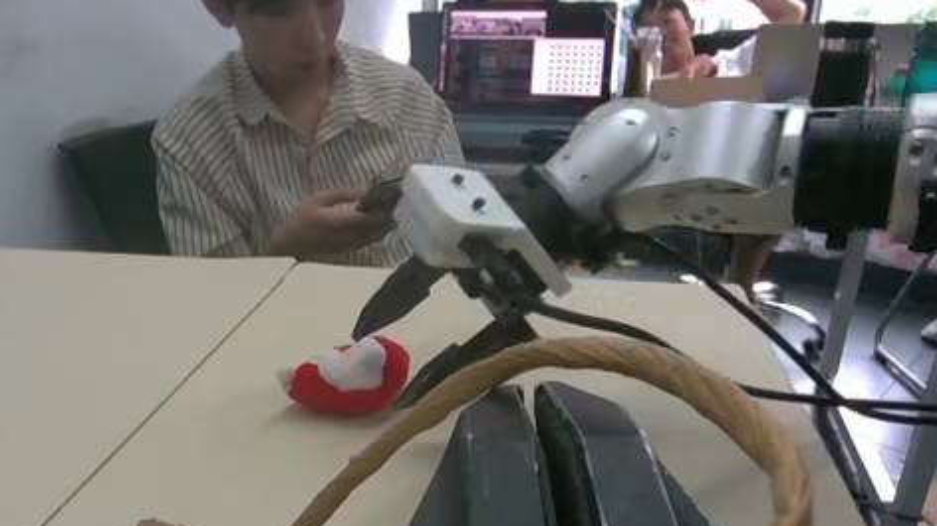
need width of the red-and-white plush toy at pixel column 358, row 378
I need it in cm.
4.4 centimeters
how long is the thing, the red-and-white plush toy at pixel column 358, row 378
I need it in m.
0.078 meters
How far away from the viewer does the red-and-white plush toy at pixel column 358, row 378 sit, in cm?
48.3 centimeters
